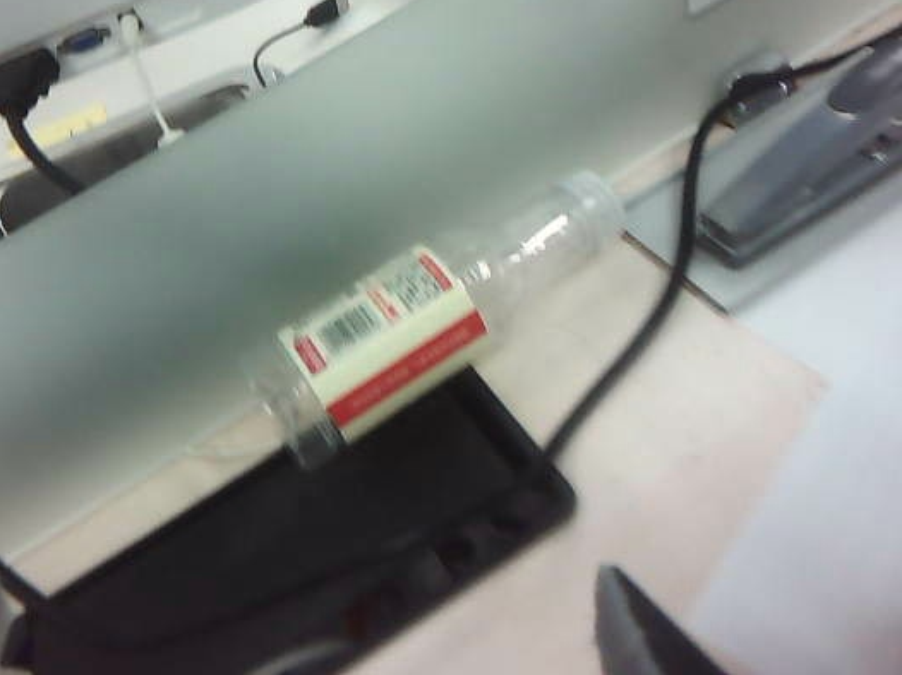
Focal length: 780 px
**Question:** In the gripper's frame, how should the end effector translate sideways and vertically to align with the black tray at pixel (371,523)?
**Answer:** right by 0.009m / down by 0.189m

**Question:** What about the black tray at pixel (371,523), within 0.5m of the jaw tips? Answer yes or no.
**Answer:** yes

